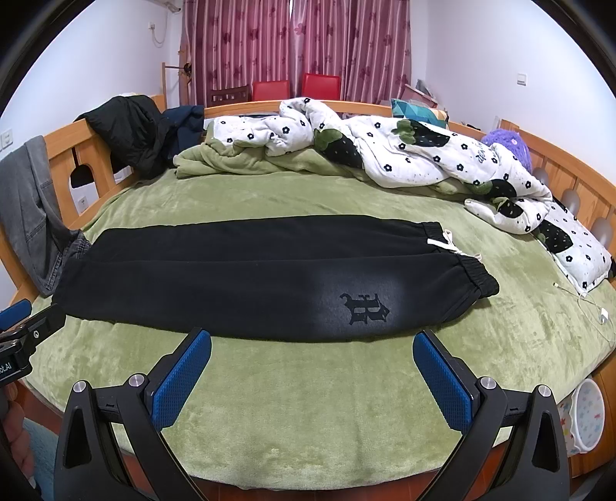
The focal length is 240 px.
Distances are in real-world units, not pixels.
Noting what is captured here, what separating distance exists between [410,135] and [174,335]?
0.895m

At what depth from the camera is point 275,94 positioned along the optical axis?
1.809m

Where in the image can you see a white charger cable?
(604, 315)

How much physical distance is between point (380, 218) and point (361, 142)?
1.140 feet

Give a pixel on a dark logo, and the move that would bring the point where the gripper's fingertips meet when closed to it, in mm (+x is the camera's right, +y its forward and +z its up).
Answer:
[366,308], offset (79, 211, -32)

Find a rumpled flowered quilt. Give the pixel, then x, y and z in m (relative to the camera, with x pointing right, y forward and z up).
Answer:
[404, 154], at (0.315, 0.704, 0.366)

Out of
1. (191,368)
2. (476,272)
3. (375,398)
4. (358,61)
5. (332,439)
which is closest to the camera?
(191,368)

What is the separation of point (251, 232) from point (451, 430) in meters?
0.520

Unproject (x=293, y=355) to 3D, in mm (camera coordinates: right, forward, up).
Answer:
(-25, 300, -125)

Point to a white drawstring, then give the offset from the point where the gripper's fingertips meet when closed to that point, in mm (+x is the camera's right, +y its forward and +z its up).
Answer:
(449, 238), offset (305, 338, 89)

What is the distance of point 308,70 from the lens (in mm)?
1750

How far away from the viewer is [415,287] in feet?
1.209

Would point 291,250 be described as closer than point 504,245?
Yes

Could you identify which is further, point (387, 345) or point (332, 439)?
point (387, 345)

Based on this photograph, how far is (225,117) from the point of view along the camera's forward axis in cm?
90.9

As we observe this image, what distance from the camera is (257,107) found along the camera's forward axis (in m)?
0.917

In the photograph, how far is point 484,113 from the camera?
111.0cm

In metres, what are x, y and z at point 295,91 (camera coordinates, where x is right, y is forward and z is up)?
(-0.161, 1.865, 1.660)

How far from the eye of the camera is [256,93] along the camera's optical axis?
1795 mm

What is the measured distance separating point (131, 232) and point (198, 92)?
220.5 cm

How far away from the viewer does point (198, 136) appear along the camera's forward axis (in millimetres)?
931
